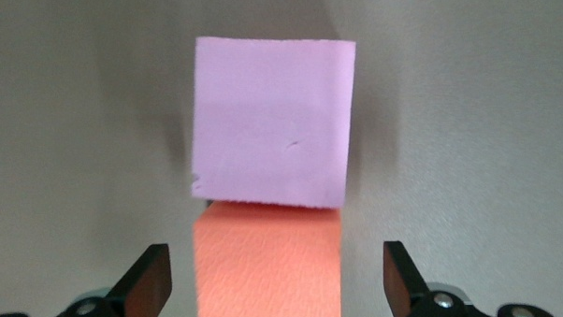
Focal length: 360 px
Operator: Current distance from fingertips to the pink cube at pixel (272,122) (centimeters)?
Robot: 6.4
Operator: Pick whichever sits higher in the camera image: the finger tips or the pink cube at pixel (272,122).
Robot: the pink cube at pixel (272,122)
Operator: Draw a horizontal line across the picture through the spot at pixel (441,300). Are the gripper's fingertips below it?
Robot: no
